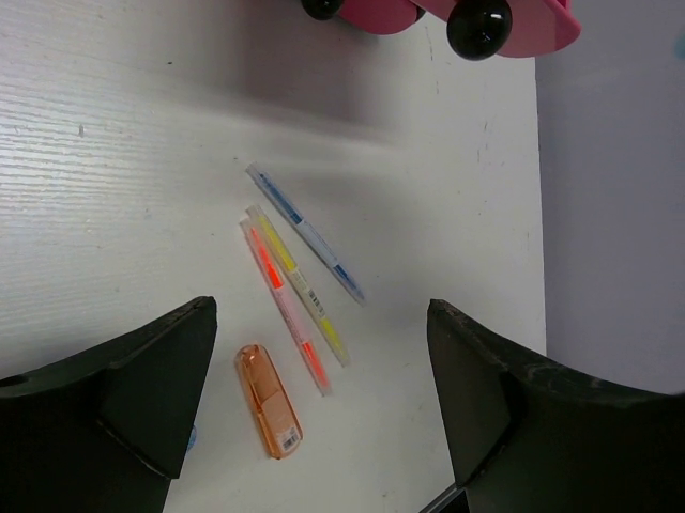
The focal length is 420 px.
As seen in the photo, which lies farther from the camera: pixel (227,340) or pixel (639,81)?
pixel (639,81)
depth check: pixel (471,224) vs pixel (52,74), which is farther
pixel (471,224)
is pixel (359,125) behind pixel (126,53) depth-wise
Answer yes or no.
yes
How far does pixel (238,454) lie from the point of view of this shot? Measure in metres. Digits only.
0.281
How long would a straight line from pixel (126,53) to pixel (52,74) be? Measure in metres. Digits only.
0.041
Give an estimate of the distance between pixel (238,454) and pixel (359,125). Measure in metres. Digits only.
0.273
